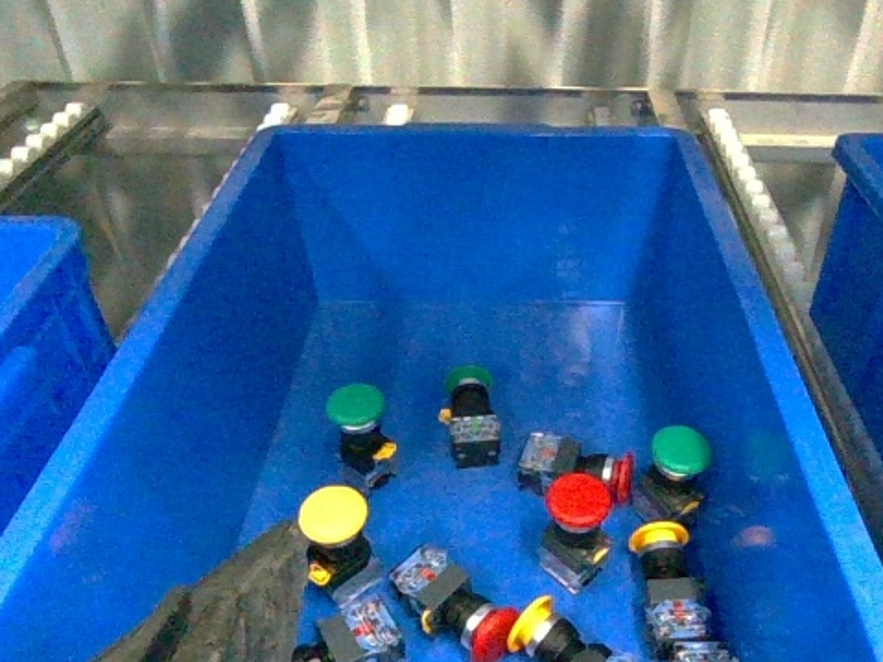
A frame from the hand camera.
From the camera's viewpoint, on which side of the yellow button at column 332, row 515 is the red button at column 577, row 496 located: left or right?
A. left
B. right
B.
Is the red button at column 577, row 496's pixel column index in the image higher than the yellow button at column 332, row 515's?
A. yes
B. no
A.
